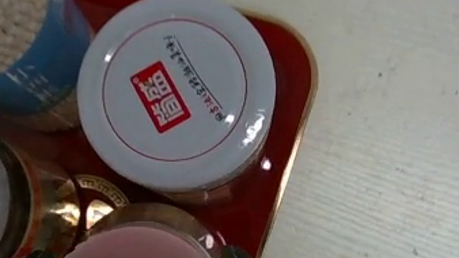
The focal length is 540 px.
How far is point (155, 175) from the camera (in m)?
0.16
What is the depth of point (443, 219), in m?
0.24
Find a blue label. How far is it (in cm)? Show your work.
Pixel: (40, 79)
Endpoints: (0, 108), (78, 7)
Size in pixels = √((78 - 0)² + (108 - 7)²) = 128 px
Physical size ≈ 5.0 cm
Depth = focal length × physical size / size in pixels = 540 × 5.0 / 128 = 21.1 cm
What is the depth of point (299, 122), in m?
0.24
